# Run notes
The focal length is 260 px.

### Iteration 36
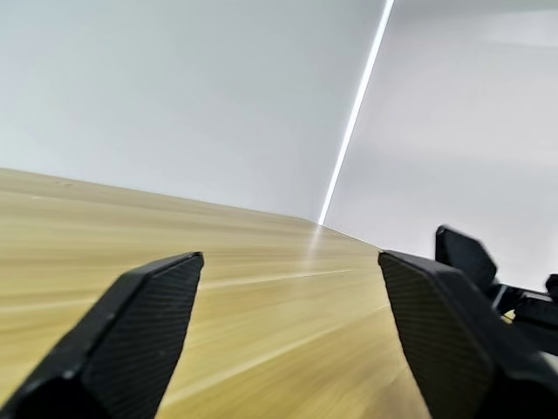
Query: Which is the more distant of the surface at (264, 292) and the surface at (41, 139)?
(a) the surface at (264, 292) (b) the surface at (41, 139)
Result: (b) the surface at (41, 139)

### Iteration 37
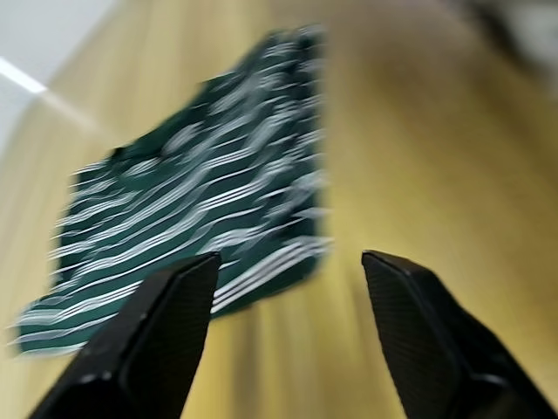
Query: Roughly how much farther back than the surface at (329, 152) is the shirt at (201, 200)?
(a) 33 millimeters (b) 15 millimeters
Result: (a) 33 millimeters
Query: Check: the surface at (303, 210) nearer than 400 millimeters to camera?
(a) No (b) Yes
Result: (b) Yes
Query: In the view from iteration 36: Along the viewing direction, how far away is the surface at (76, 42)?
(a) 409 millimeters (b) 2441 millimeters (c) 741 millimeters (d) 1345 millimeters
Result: (a) 409 millimeters
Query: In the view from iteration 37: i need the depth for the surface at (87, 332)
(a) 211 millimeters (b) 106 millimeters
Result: (a) 211 millimeters

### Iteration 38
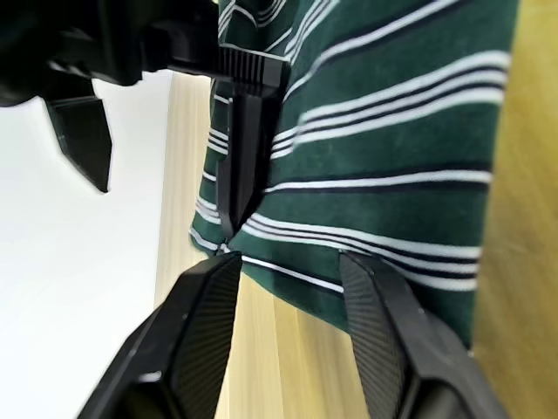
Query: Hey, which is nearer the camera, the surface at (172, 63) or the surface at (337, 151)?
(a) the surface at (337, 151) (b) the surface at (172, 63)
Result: (a) the surface at (337, 151)
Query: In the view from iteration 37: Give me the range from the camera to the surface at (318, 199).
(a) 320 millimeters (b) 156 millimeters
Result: (b) 156 millimeters
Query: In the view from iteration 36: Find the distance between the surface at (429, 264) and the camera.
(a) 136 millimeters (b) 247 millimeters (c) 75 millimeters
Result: (c) 75 millimeters
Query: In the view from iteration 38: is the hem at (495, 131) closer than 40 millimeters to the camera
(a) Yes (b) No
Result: (b) No
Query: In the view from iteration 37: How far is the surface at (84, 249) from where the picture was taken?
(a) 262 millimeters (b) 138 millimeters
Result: (a) 262 millimeters
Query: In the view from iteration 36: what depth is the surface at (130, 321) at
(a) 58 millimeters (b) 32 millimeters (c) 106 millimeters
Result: (a) 58 millimeters
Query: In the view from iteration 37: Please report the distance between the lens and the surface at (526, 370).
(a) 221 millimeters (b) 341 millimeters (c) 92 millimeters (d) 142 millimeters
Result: (c) 92 millimeters
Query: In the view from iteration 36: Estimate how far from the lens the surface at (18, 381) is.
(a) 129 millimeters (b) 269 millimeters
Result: (a) 129 millimeters
